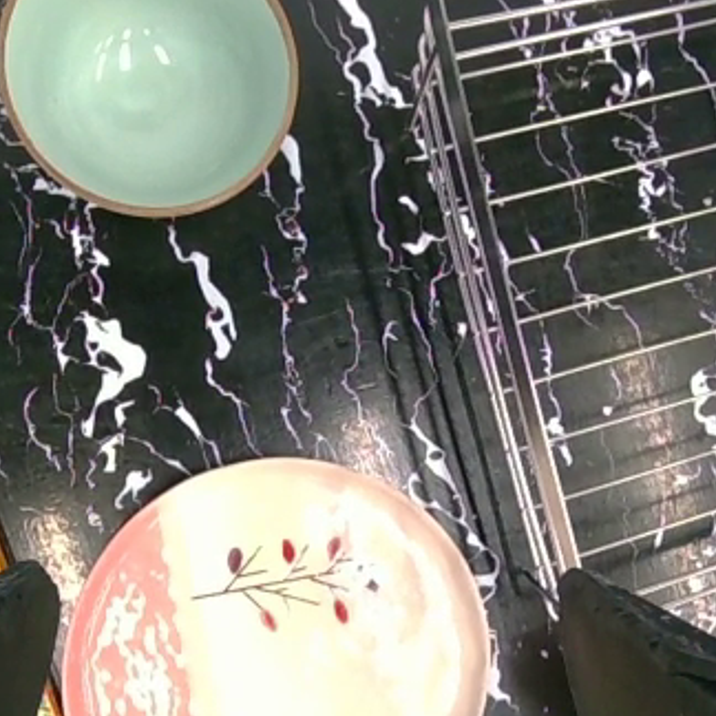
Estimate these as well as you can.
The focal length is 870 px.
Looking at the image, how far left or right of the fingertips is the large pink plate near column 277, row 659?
left 2.1cm

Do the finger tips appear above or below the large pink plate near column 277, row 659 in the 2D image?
above

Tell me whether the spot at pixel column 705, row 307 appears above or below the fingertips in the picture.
above

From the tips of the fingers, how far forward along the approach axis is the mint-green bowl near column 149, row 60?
29.8cm

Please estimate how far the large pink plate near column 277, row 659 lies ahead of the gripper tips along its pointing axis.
12.1cm

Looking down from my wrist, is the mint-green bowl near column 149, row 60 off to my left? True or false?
true

